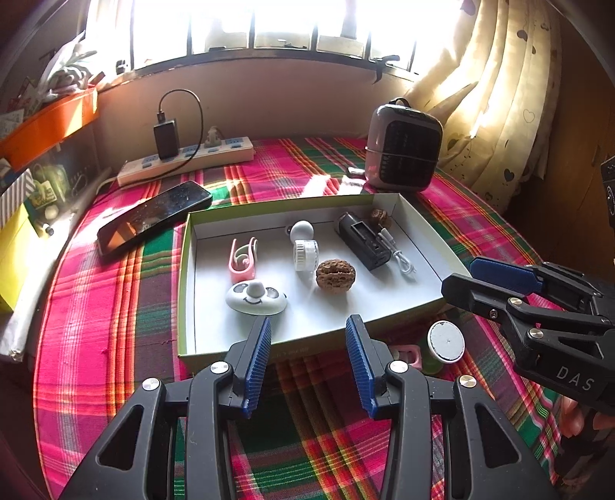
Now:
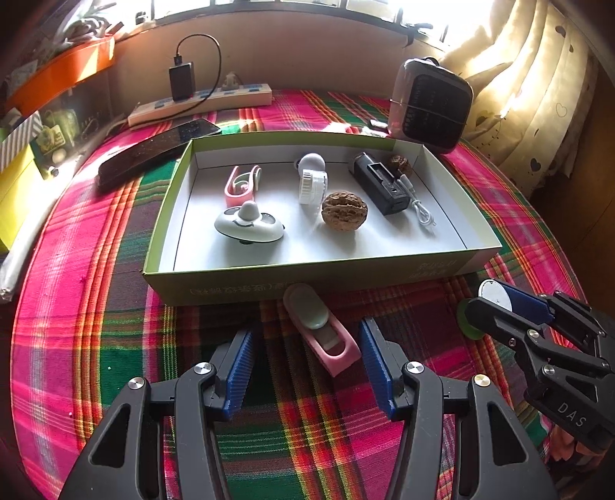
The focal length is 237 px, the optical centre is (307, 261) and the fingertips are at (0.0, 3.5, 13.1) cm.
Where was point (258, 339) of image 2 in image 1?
[278, 394]
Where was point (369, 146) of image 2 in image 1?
[350, 204]
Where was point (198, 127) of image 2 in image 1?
[188, 192]
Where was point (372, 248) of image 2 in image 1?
[362, 304]
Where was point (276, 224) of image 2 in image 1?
[280, 297]
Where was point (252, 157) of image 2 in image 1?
[246, 225]
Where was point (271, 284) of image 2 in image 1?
[284, 352]
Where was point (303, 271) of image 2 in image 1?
[310, 341]
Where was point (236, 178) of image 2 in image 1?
[236, 252]
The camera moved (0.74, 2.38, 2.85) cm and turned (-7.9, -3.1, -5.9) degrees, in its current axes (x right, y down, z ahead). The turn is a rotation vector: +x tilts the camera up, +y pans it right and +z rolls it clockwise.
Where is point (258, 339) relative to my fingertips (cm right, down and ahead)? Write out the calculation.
In image 1: (278, 394)
Lens distortion: too large to triangulate
Estimated depth ≈ 12.0 cm
Right of the camera ≈ -2.6 cm
Down from the camera ≈ 4.1 cm
From the fingertips = (right, down, depth) - fingertips = (-2.6, 4.1, 12.0) - (0.0, 3.5, 13.1) = (-2.6, 0.6, -1.1) cm
Between the fingers? maybe
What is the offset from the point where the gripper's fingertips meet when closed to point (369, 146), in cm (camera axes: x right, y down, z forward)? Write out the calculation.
In image 1: (350, 204)
Lens distortion: too large to triangulate
Estimated depth ≈ 21.5 cm
Right of the camera ≈ 6.3 cm
Down from the camera ≈ -11.6 cm
From the fingertips = (right, down, depth) - fingertips = (6.3, -11.6, 21.5) - (0.0, 3.5, 13.1) = (6.3, -15.1, 8.4) cm
Between the fingers? no
